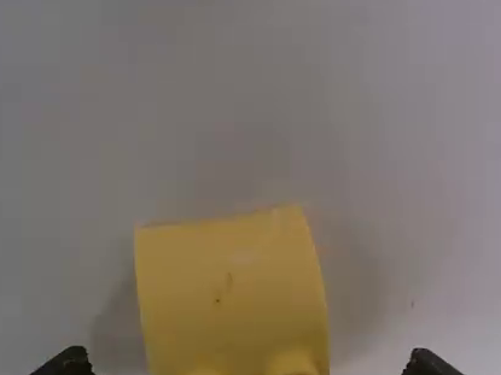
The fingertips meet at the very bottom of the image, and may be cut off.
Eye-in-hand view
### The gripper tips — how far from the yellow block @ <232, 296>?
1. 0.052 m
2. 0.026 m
2

